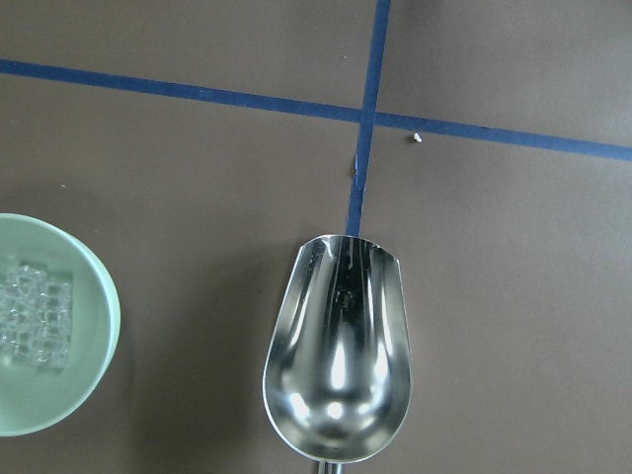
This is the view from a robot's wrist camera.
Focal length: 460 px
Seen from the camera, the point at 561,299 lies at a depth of 0.340 m.
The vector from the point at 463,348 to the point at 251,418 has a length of 0.165 m.
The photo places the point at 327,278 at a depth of 0.320 m.
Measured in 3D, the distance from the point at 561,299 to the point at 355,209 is 0.168 m.
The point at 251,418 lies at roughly 0.335 m from the camera.
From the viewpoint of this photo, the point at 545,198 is 0.340 m away.
